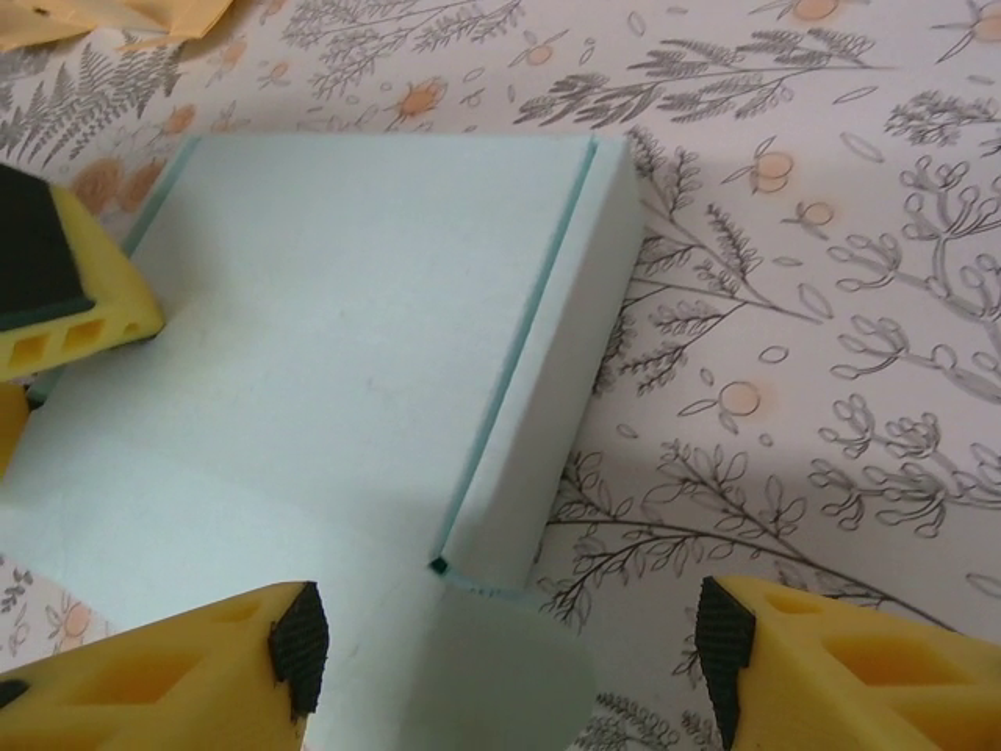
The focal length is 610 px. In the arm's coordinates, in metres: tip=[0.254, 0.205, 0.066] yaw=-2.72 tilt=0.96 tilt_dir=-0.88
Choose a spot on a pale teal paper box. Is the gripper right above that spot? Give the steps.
Pale teal paper box: pixel (349, 413)
Going straight down, the gripper lands at: (597, 631)
Error right in the picture ≈ -0.041 m
Error up in the picture ≈ 0.043 m
Picture right, in the arm's axes = (cos(yaw), sin(yaw)) = (cos(-2.72), sin(-2.72)) = (-0.912, -0.409)
Picture up, in the arm's axes = (-sin(yaw), cos(yaw)) = (0.409, -0.912)
Move = error right × picture right + error up × picture up = -0.041 × (-0.912, -0.409) + 0.043 × (0.409, -0.912) = (0.055, -0.022) m
Goal = tip + move = (0.254, 0.205) + (0.055, -0.022) = (0.309, 0.183) m
Length of the move = √(0.055² + (-0.022)²) = 0.059 m
Lined up (within 0.02 m)? 0.059 ≥ 0.02, so no
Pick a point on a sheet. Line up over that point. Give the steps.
Sheet: pixel (790, 426)
Going straight down, the gripper lands at: (597, 631)
Error right in the picture ≈ 0.049 m
Error up in the picture ≈ 0.041 m
Picture right, in the arm's axes = (cos(yaw), sin(yaw)) = (cos(-2.72), sin(-2.72)) = (-0.912, -0.409)
Picture up, in the arm's axes = (-sin(yaw), cos(yaw)) = (0.409, -0.912)
Move = error right × picture right + error up × picture up = 0.049 × (-0.912, -0.409) + 0.041 × (0.409, -0.912) = (-0.028, -0.057) m
Goal = tip + move = (0.254, 0.205) + (-0.028, -0.057) = (0.226, 0.148) m
Length of the move = √((-0.028)² + (-0.057)²) = 0.064 m
Lined up to begin with (within 0.02 m)? 0.064 ≥ 0.02, so no
